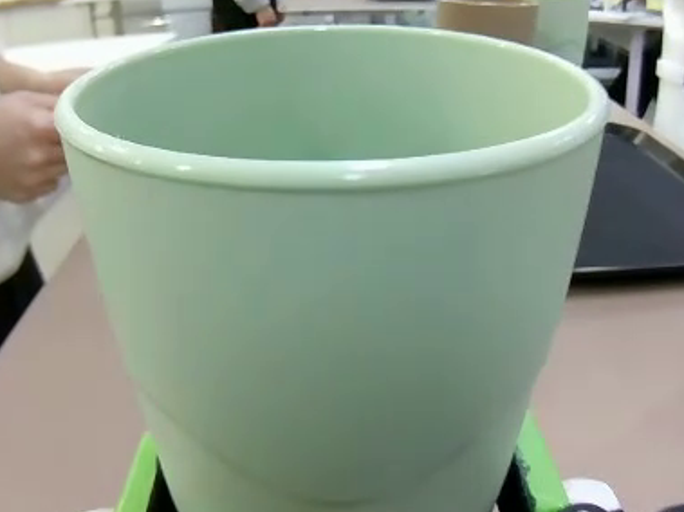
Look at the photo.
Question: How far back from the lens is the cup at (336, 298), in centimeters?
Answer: 6.6cm from the camera.

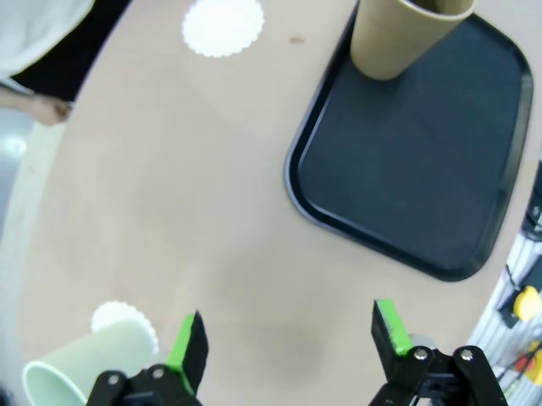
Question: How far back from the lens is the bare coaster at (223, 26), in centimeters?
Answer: 32.0cm from the camera.

